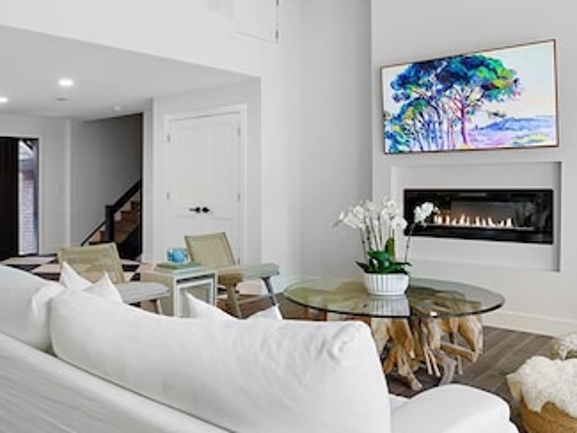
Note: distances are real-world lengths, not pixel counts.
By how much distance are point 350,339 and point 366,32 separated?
5316 millimetres

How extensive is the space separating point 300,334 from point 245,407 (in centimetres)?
20

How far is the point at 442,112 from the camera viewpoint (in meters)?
5.32

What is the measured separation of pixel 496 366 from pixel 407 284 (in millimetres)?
925

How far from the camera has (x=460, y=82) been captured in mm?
5243

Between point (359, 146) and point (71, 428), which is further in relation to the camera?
point (359, 146)

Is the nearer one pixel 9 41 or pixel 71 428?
pixel 71 428

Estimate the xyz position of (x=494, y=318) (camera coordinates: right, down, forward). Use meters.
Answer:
(1.73, 0.88, 5.29)

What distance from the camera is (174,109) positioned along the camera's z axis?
6779 mm

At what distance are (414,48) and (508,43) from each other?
2.60 feet

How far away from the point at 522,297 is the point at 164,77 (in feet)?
12.6

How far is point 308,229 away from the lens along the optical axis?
254 inches

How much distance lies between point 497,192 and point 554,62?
1.14 m

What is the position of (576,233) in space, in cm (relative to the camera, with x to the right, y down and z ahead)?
(223, 12, 494)

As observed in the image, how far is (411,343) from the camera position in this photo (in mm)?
3585

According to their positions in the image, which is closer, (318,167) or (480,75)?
(480,75)

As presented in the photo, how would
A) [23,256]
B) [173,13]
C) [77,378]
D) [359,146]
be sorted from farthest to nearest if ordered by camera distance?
[23,256] → [359,146] → [173,13] → [77,378]

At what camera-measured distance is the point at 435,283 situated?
161 inches

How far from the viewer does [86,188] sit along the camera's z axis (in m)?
9.42

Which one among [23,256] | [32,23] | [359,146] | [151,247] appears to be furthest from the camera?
[23,256]

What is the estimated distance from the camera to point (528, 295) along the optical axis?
5.14 m

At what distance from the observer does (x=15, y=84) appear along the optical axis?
18.8ft

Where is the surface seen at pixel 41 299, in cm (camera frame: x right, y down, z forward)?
(-85, 28, 184)
